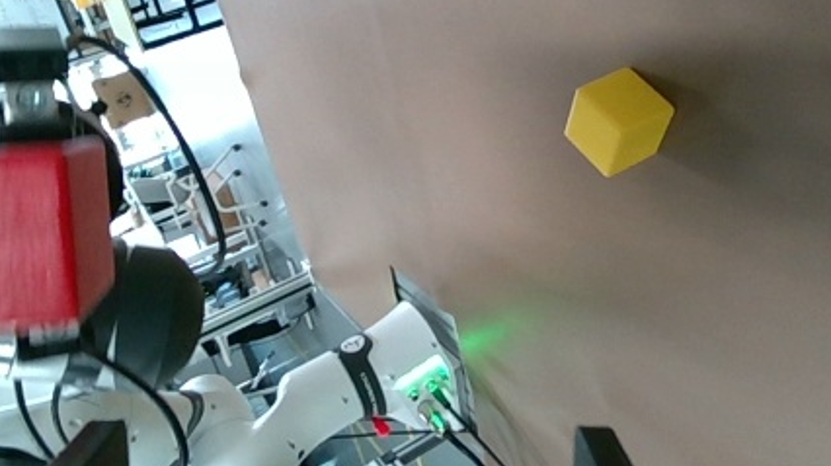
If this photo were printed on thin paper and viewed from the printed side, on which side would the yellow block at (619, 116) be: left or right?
right
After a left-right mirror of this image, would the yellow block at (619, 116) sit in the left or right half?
left
